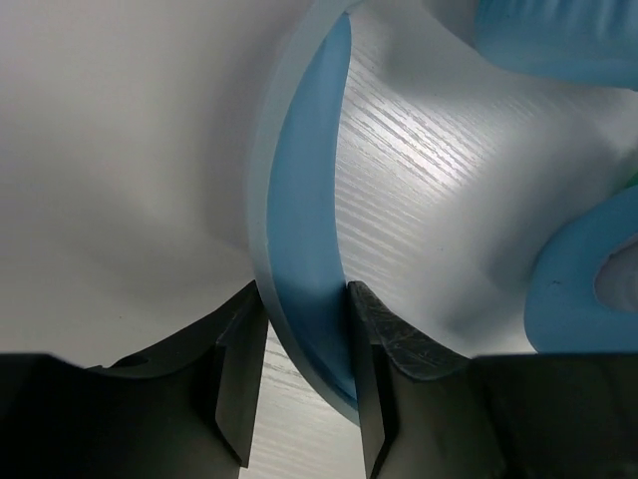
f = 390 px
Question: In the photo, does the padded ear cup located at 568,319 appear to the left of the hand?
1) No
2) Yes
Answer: 1

